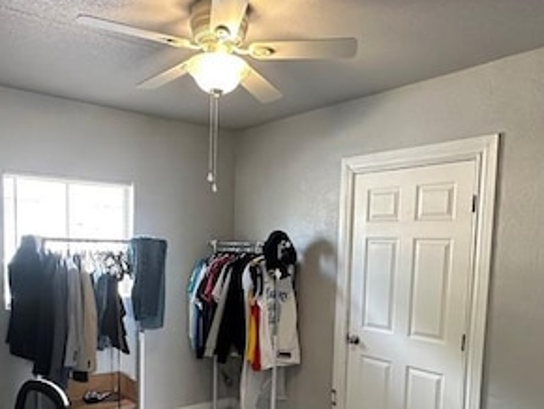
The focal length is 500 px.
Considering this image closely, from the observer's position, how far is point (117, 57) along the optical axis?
8.66 ft

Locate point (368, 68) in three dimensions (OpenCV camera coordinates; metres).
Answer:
(0.49, -0.69, 2.84)

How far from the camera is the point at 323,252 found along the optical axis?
3.53 meters

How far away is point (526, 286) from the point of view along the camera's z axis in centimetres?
251

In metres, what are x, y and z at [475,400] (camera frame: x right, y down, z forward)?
(1.08, 1.06, 2.59)

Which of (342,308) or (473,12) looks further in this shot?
(342,308)

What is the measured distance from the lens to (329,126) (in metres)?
3.57

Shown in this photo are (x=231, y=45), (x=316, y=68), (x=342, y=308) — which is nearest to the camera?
(x=231, y=45)

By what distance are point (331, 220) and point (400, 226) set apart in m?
0.56

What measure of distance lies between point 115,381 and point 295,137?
7.37 feet

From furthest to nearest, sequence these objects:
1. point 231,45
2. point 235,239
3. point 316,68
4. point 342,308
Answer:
point 235,239
point 342,308
point 316,68
point 231,45

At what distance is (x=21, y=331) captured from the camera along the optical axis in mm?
2847

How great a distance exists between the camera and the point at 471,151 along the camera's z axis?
110 inches

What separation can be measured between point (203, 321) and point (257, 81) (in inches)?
78.7

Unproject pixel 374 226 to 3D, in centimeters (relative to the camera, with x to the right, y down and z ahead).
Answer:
(63, 16, 323)

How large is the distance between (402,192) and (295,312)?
1155 mm

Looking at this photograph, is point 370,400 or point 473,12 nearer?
point 473,12

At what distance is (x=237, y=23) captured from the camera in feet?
6.11

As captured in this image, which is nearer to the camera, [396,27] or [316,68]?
[396,27]

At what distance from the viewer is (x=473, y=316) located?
8.77ft

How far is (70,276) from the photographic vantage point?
297cm

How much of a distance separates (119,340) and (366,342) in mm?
1645

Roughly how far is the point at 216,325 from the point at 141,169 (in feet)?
4.22
